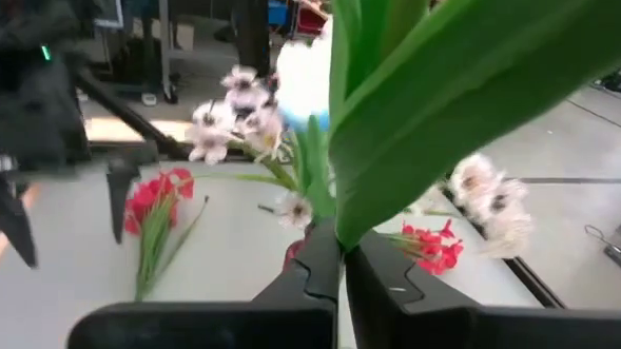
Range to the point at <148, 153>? 346 millimetres.
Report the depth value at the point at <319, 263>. 72 millimetres.
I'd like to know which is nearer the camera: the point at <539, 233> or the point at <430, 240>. The point at <430, 240>.
